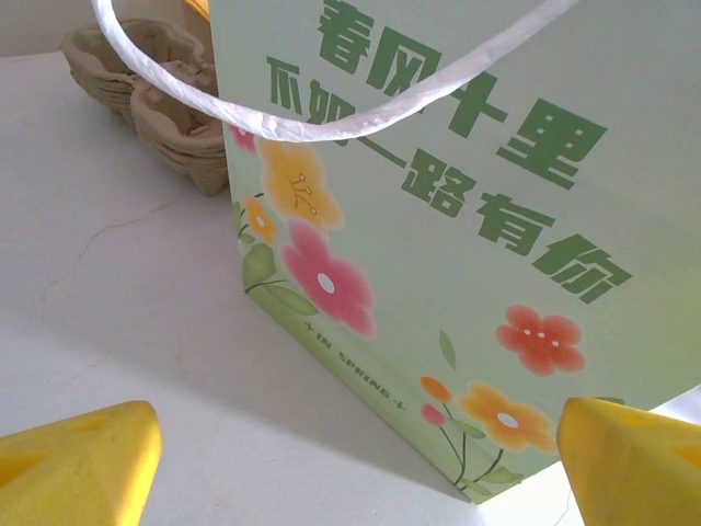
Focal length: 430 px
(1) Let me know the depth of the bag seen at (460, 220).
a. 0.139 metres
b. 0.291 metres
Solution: a
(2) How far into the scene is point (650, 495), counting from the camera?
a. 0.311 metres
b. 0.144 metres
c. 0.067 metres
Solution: c
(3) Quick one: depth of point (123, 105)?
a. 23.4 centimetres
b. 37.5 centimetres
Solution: b
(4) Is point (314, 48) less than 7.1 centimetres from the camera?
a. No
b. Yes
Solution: a
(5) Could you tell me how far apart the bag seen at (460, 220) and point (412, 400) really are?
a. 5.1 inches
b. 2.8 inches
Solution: a
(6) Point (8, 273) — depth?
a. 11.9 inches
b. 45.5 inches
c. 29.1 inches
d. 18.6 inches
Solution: a
